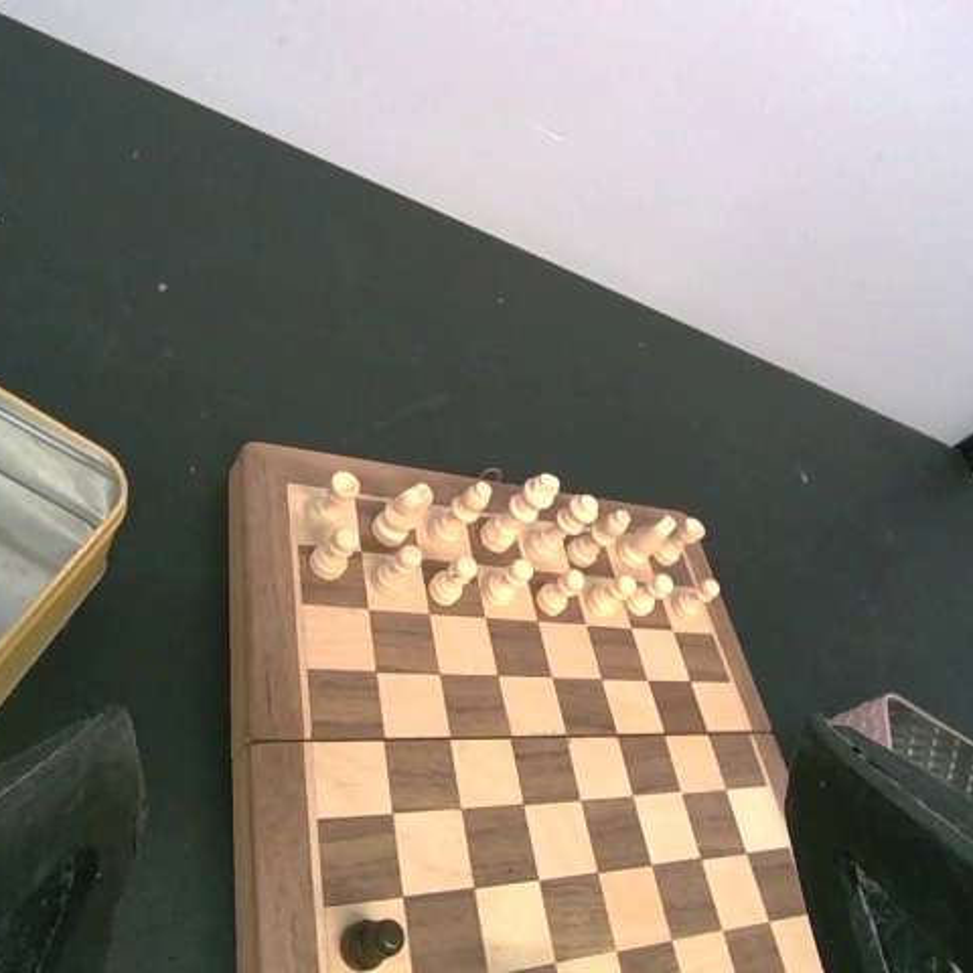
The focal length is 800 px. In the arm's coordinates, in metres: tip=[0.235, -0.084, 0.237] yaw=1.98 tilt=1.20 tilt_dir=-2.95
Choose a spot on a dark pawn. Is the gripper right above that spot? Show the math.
Dark pawn: pixel (371, 941)
Spot straight below the gripper: below the picture
Gap right in the picture: about 0.067 m
Gap up in the picture: about 0.017 m
Picture right, in the arm's axes = (cos(yaw), sin(yaw)) = (cos(1.98), sin(1.98)) = (-0.398, 0.917)
Picture up, in the arm's axes = (-sin(yaw), cos(yaw)) = (-0.917, -0.398)
Move = gap right * picture right + gap up * picture up = 0.067 * (-0.398, 0.917) + 0.017 * (-0.917, -0.398) = (-0.042, 0.055) m
New position = tip + move = (0.235, -0.084) + (-0.042, 0.055) = (0.193, -0.029) m
Distance to move = sqrt((-0.042)^2 + 0.055^2) = 0.069 m
Lined up (within 0.02 m)? 0.069 >= 0.02, so no
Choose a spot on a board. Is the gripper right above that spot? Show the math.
Board: pixel (526, 785)
Spot straight below the gripper: below the picture
Gap right in the picture: about 0.141 m
Gap up in the picture: about 0.087 m
Picture right, in the arm's axes = (cos(yaw), sin(yaw)) = (cos(1.98), sin(1.98)) = (-0.398, 0.917)
Picture up, in the arm's axes = (-sin(yaw), cos(yaw)) = (-0.917, -0.398)
Move = gap right * picture right + gap up * picture up = 0.141 * (-0.398, 0.917) + 0.087 * (-0.917, -0.398) = (-0.136, 0.095) m
New position = tip + move = (0.235, -0.084) + (-0.136, 0.095) = (0.099, 0.011) m
Distance to move = sqrt((-0.136)^2 + 0.095^2) = 0.166 m
Lined up (within 0.02 m)? 0.166 >= 0.02, so no
